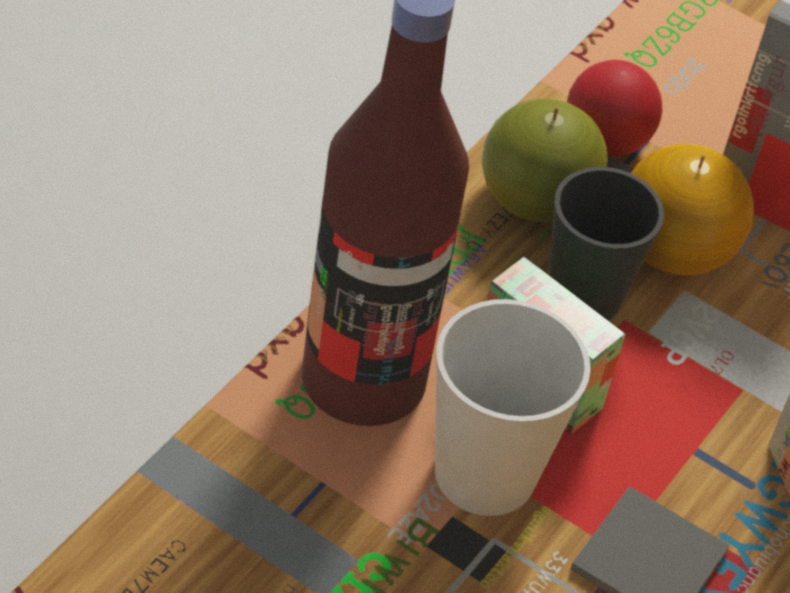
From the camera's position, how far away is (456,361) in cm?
114.2

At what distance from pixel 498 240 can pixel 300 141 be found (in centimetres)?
93.2

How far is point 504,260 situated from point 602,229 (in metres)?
0.068

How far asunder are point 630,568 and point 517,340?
14.4 cm

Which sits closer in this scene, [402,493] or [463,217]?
[402,493]

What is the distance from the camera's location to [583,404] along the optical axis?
46.99 inches

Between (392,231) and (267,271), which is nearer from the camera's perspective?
(392,231)

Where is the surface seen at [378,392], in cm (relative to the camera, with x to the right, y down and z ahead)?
(-1.0, 5.5, 117.4)

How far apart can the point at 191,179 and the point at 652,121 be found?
2.989 ft

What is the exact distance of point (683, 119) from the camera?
1.400 meters

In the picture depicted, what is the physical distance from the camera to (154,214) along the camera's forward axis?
2.120 metres

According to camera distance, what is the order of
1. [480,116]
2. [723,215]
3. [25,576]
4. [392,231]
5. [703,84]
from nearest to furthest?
[392,231], [723,215], [703,84], [25,576], [480,116]

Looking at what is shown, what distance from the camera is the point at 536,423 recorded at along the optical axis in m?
1.082

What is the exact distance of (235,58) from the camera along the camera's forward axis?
2.288m

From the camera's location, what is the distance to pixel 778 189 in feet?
4.338

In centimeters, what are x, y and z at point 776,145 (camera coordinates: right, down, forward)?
(24.4, -9.7, 129.9)

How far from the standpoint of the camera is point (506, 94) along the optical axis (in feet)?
7.541
